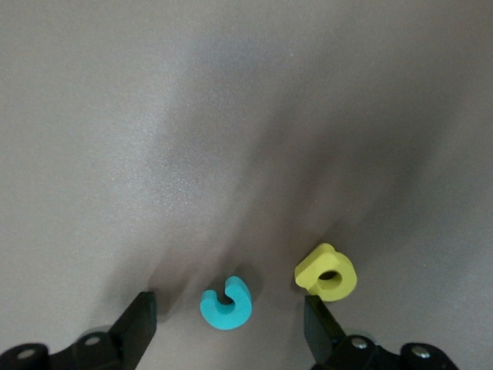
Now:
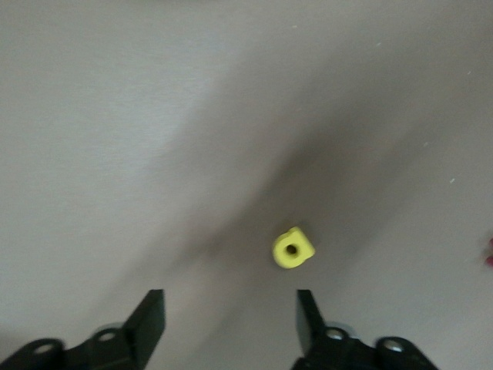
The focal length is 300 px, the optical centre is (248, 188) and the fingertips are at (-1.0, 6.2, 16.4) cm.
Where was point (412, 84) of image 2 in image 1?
out of view
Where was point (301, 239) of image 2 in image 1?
[338, 262]
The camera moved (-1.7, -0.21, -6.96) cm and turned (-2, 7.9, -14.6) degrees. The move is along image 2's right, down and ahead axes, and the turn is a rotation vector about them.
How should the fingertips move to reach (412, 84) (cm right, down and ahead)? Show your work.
Match in image 1: out of view, so can't triangulate
Depth ≈ 20.6 cm
Right of the camera ≈ 11.4 cm
Down from the camera ≈ -7.2 cm
Offset = (right, down, depth) - fingertips = (11.4, -7.2, 20.6) - (-1.0, 6.2, 16.4) = (12.4, -13.4, 4.2) cm
Would the fingertips close on that exact spot? no
